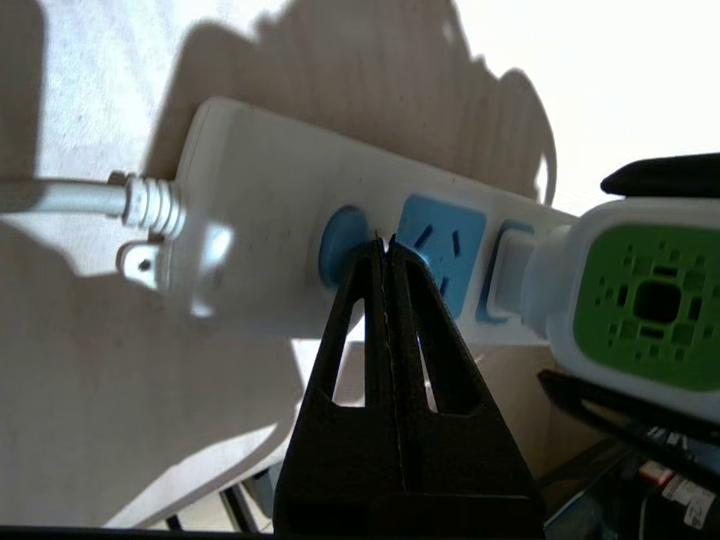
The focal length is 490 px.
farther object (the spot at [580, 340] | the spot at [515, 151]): the spot at [515, 151]
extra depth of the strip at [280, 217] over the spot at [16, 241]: 3.3 cm
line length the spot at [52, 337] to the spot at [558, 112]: 19.6 cm
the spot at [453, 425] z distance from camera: 8.1 cm
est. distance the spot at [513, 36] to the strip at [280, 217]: 10.9 cm
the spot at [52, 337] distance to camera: 10.5 cm
